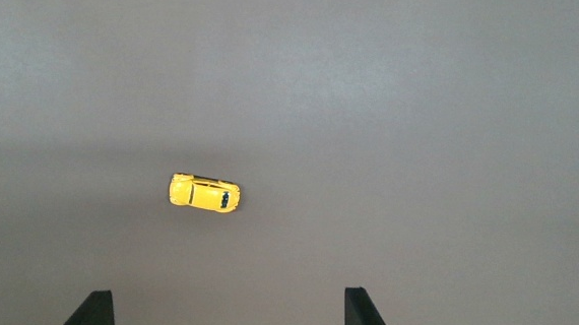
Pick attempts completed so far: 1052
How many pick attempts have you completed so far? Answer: I have completed 1052 pick attempts so far.
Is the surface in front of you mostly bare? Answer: Yes, mostly bare.
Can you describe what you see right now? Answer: A small yellow toy car sits on a plain grey surface, with the tips of two dark gripper fingers showing at the bottom edge.
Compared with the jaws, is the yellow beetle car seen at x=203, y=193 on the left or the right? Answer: left
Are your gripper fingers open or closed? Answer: Open.
